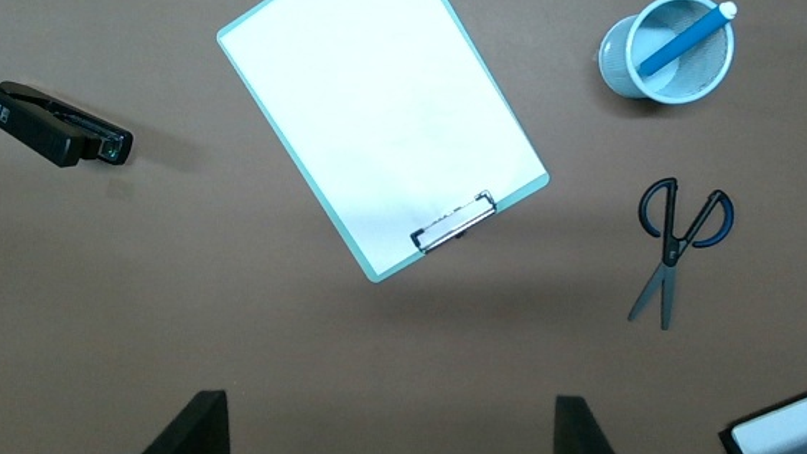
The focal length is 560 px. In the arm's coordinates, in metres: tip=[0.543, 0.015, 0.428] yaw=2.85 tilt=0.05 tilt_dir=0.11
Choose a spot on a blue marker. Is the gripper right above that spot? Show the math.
Blue marker: at (721, 16)
Where the gripper would land: (438, 207)
Error right in the picture ≈ 0.232 m
Error up in the picture ≈ 0.169 m
Picture right, in the arm's axes = (cos(yaw), sin(yaw)) = (cos(2.85), sin(2.85)) = (-0.958, 0.287)
Picture up, in the arm's axes = (-sin(yaw), cos(yaw)) = (-0.287, -0.958)
Move = error right × picture right + error up × picture up = 0.232 × (-0.958, 0.287) + 0.169 × (-0.287, -0.958) = (-0.271, -0.095) m
Goal = tip + move = (0.543, 0.015) + (-0.271, -0.095) = (0.272, -0.080) m
Length of the move = √((-0.271)² + (-0.095)²) = 0.287 m
Lined up (within 0.02 m)? 0.287 ≥ 0.02, so no
